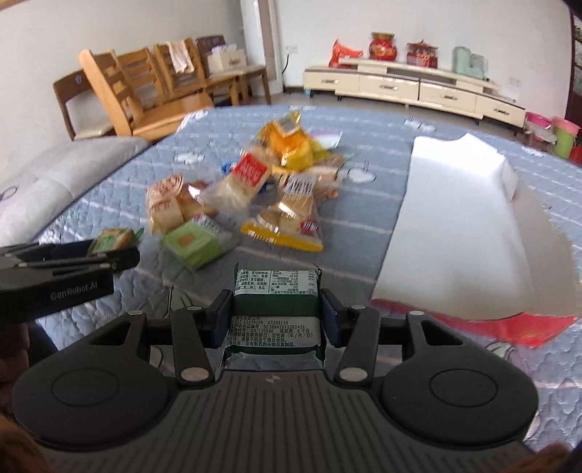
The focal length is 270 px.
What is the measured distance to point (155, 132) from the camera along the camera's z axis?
91.4 centimetres

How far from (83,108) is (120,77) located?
0.447m

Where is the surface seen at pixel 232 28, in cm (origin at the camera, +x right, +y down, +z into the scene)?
(-44.5, -198.0, 206.3)

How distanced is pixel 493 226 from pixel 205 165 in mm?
404

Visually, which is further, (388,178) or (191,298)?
(388,178)

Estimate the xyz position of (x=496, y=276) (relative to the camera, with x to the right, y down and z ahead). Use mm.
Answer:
(198, 40, 184)

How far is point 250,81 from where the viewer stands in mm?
2375

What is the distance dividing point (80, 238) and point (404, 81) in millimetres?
2431

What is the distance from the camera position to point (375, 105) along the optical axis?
2.107 meters

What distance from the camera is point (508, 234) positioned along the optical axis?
0.214 metres

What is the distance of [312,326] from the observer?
115 millimetres

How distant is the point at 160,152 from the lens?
0.482m

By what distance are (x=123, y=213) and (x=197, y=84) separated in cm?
173.7

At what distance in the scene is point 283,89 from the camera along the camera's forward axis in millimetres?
2616

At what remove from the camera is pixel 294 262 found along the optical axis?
0.232 meters

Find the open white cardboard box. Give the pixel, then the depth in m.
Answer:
(454, 226), 0.239 m

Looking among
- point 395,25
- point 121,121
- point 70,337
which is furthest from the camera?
point 395,25

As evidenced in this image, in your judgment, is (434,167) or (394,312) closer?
(394,312)
